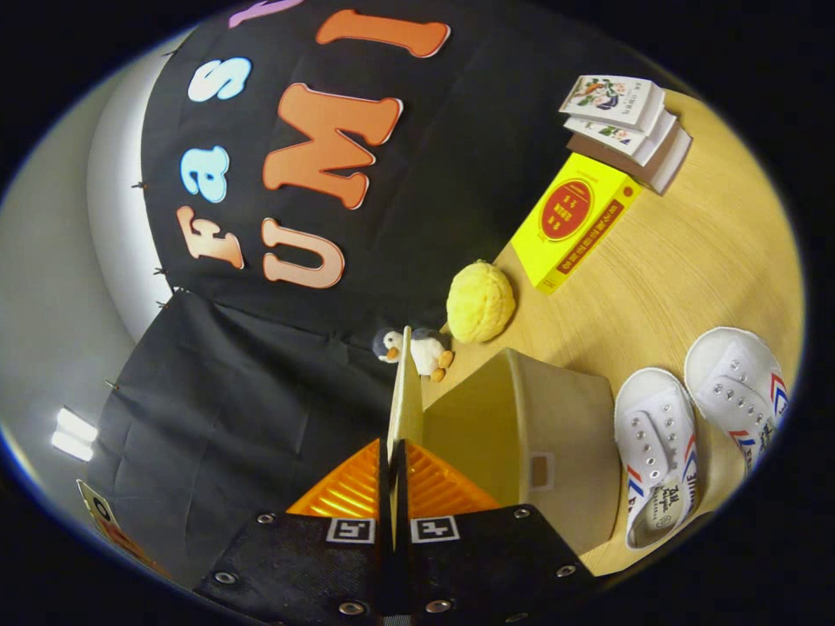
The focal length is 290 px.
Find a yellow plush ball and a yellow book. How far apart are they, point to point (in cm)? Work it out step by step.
Yellow plush ball: pixel (482, 298), depth ≈ 49.2 cm
Yellow book: pixel (591, 194), depth ≈ 30.8 cm
Gap in the image plane ≈ 22.3 cm
Depth gap = 49.2 − 30.8 = 18.4 cm
Distance = √(gap in the image plane² + depth gap²) = √(22.3² + 18.4²) = 28.9 cm
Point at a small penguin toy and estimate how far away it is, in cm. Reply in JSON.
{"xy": [432, 355], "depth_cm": 73.3}
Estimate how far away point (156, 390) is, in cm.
84.3
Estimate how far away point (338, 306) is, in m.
1.070
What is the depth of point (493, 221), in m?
0.663
